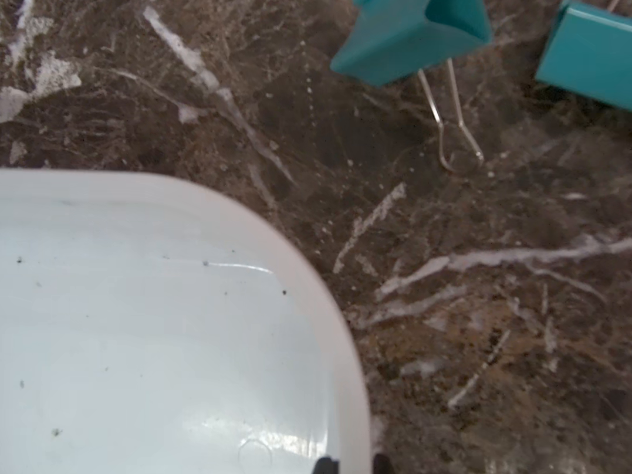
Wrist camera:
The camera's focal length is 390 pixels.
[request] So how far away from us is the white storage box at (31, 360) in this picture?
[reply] About 6.2 inches from the camera.
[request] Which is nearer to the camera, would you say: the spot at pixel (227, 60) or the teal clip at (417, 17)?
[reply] Closer: the teal clip at (417, 17)
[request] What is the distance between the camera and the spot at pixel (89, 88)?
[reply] Looks like 6.5 inches.
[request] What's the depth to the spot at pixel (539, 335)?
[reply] That's 4.8 inches.
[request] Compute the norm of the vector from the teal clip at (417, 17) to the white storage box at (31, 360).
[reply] About 6.8 inches, straight-line.
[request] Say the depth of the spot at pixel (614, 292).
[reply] 4.6 inches from the camera.
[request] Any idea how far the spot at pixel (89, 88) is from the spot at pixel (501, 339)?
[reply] Straight line: 6.9 inches.
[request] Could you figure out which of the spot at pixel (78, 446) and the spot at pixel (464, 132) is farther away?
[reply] It's the spot at pixel (78, 446).
